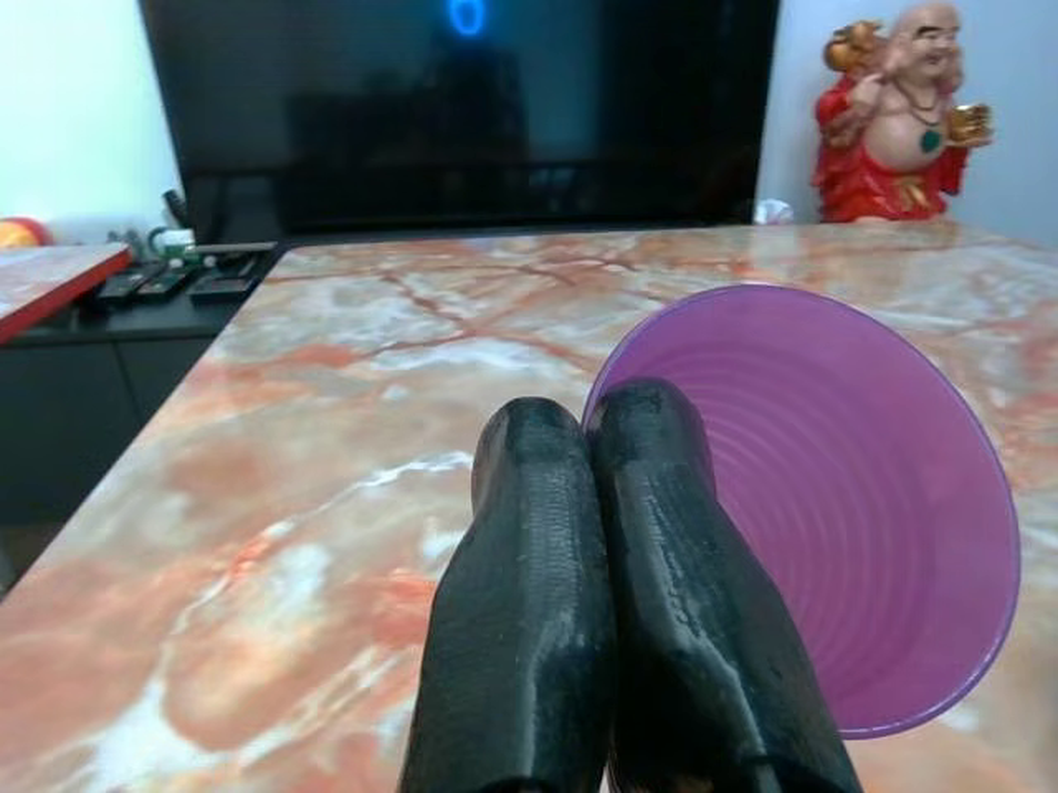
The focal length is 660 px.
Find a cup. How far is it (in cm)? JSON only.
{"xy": [842, 531], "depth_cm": 13.9}
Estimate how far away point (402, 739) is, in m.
0.212
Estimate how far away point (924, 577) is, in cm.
12.3
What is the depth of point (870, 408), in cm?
13.6
